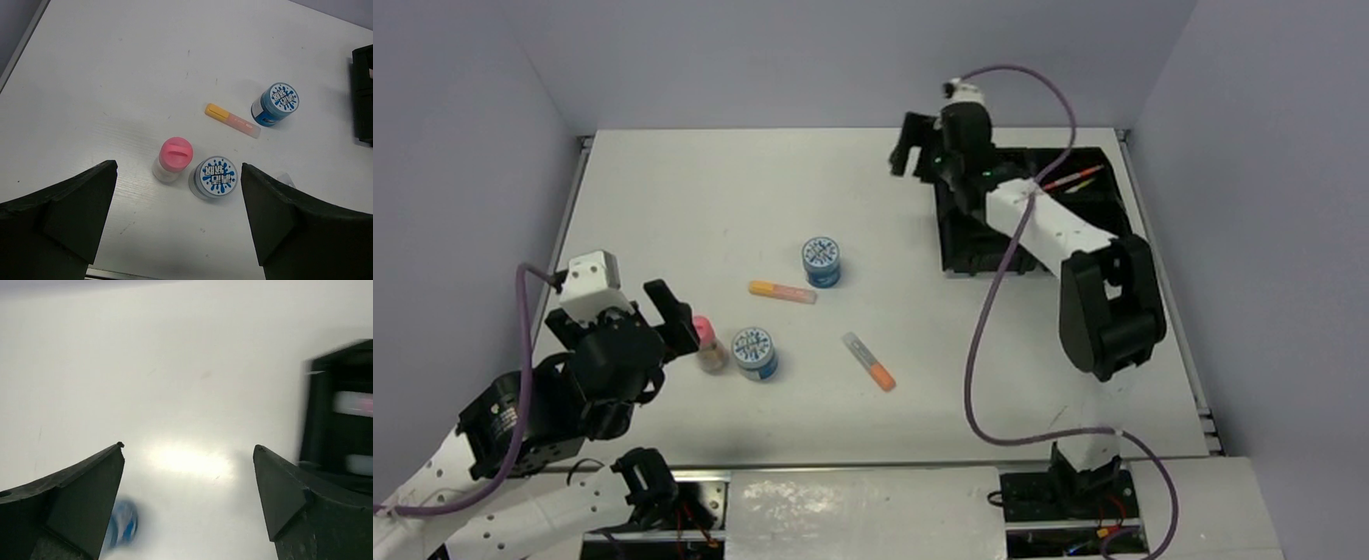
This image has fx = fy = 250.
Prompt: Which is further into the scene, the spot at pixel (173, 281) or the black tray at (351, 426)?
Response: The spot at pixel (173, 281)

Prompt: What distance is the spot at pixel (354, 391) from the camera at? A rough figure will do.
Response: Around 25 cm

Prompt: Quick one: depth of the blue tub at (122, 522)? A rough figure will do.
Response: Around 30 cm

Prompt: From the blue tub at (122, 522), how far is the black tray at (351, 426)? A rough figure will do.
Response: Around 28 cm

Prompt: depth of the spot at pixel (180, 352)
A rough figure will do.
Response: Around 35 cm

